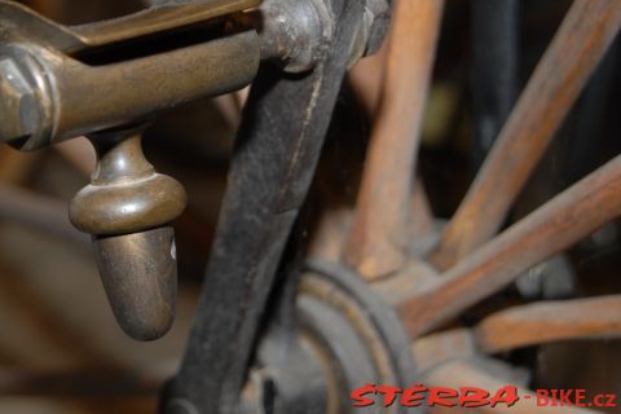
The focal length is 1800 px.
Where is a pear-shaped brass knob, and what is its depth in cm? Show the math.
Location: (131, 233)
Endpoints: (115, 132), (149, 339)
Size in the image = √((149 − 115)² + (339 − 132)²) = 210 px
Actual size ≈ 6.3 cm
Distance from the camera = focal length × actual size / size in the image = 1800 × 6.3 / 210 = 54.0 cm
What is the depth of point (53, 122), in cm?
50.7
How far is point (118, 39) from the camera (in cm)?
50.9
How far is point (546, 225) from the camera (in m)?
0.580
